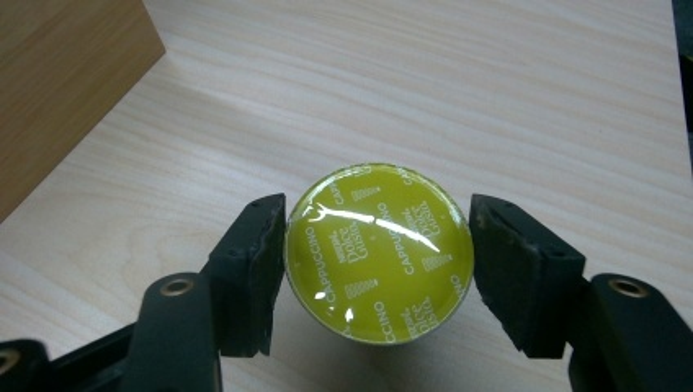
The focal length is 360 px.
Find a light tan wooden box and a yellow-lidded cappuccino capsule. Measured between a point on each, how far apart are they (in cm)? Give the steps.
Light tan wooden box: pixel (80, 44), depth: about 14.7 cm
Yellow-lidded cappuccino capsule: pixel (378, 252), depth: about 8.4 cm
Difference across the image: about 14.1 cm
Depth difference = 14.7 - 8.4 = 6.3 cm
Distance = sqrt(difference across the image^2 + depth difference^2) = sqrt(14.1^2 + 6.3^2) = 15.4 cm
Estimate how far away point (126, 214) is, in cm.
14.8
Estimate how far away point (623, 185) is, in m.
0.164
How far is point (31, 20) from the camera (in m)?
0.128
